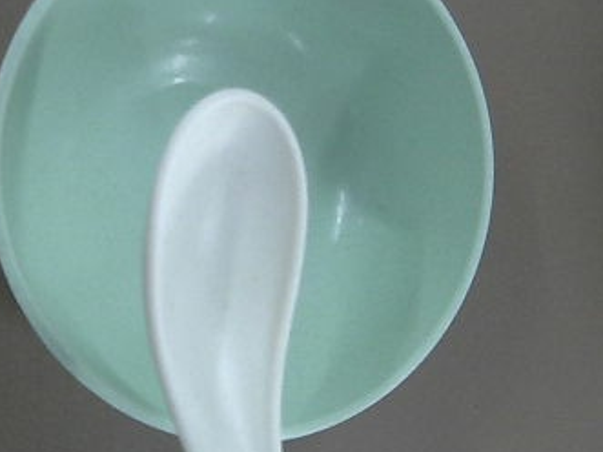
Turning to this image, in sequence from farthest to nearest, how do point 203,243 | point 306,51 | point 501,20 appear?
point 501,20 → point 306,51 → point 203,243

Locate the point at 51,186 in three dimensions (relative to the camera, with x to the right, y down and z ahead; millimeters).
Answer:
(-66, -10, 219)

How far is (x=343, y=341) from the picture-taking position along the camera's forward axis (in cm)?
23.6

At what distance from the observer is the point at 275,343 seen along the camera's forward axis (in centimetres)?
17.2

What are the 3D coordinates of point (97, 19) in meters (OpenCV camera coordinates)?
(-0.051, -0.052, 0.209)

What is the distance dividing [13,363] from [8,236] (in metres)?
0.066

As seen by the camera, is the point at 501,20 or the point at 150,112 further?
the point at 501,20

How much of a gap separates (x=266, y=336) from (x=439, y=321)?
0.072 metres

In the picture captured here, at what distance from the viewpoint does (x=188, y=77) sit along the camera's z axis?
0.781ft

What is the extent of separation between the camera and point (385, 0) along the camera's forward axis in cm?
22.4

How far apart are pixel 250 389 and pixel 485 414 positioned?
0.162 m

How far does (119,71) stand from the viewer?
22.8 centimetres

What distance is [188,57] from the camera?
237 millimetres

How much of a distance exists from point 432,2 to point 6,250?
12.3 centimetres

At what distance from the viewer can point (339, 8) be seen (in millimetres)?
229

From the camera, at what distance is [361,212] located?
25.3cm

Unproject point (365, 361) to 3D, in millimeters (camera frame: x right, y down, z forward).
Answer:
(17, 36, 229)

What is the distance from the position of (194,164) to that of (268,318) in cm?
3.8

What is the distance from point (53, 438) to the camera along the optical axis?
23.7 cm

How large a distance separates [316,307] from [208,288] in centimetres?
7.7

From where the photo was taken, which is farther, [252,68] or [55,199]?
[252,68]

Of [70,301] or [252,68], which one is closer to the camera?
[70,301]

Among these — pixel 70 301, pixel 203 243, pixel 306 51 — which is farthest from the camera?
pixel 306 51
